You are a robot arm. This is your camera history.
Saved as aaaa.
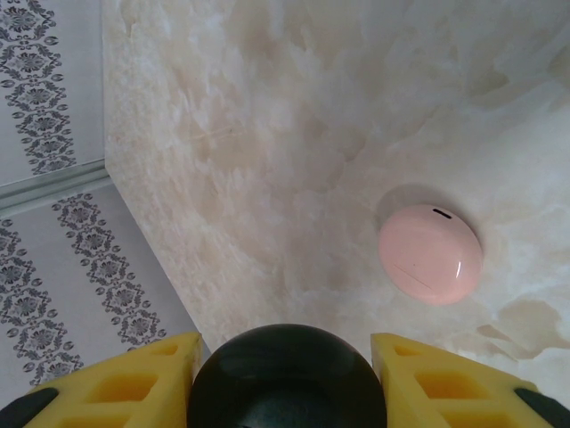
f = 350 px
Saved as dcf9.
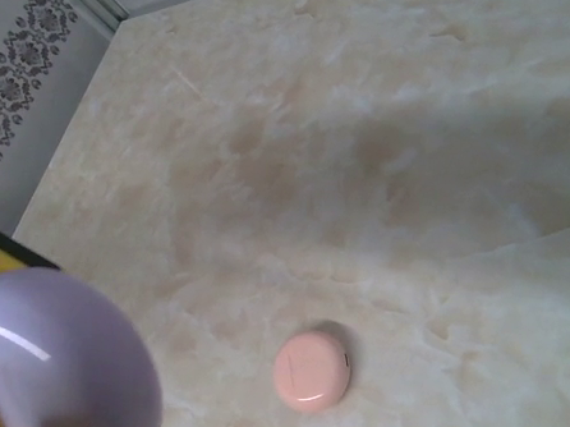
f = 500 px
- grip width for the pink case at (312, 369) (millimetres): 48
